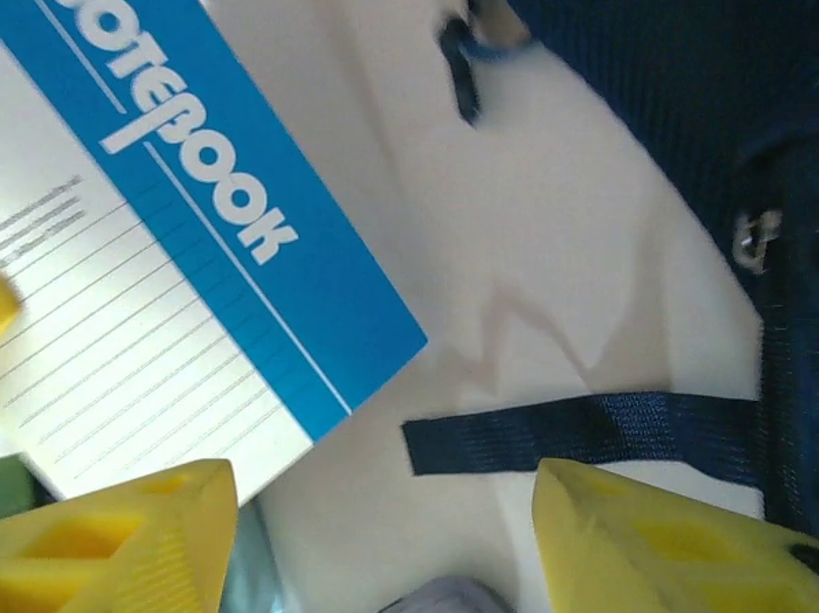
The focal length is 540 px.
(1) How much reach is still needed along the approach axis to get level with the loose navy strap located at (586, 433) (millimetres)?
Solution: About 82 mm along the axis.
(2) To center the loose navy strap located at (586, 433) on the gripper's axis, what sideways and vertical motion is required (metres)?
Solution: The gripper should go 0.073 m right and 0.059 m down.
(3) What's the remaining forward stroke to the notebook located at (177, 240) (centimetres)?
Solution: 9.9 cm along the approach axis.
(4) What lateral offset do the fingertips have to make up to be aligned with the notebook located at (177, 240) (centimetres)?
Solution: For the notebook located at (177, 240): 6.9 cm left.
